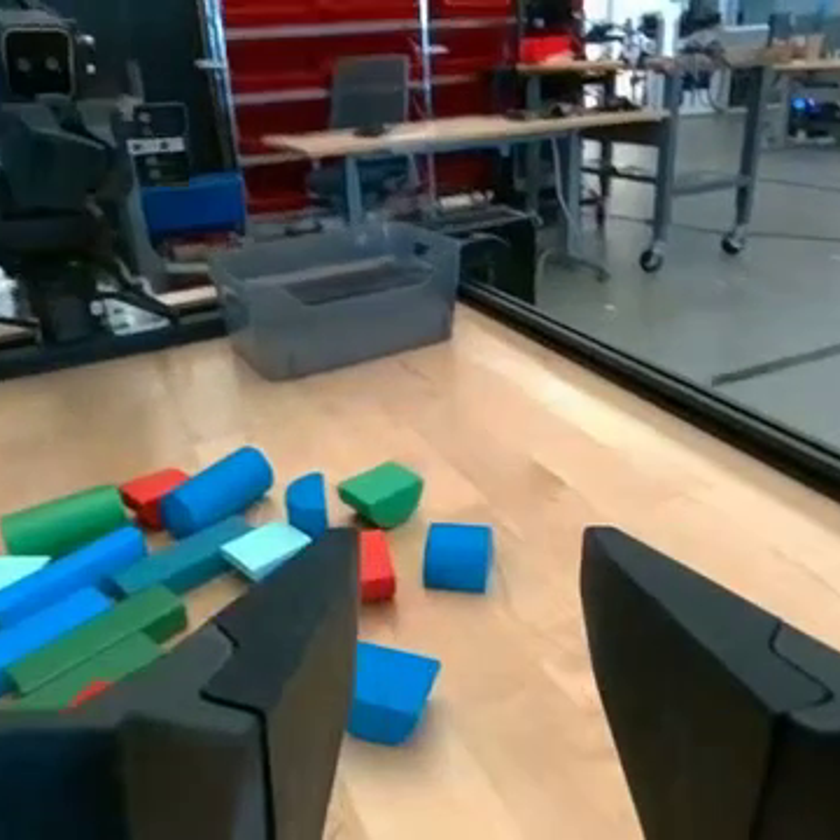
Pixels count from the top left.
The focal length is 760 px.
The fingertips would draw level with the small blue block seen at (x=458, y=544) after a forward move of 22.3 cm.
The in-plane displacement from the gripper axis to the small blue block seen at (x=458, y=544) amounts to 1.7 cm to the right and 12.4 cm down.
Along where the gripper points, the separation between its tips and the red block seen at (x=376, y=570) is 20.4 cm.
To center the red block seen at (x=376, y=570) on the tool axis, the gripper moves 2.2 cm to the left and 12.7 cm down.
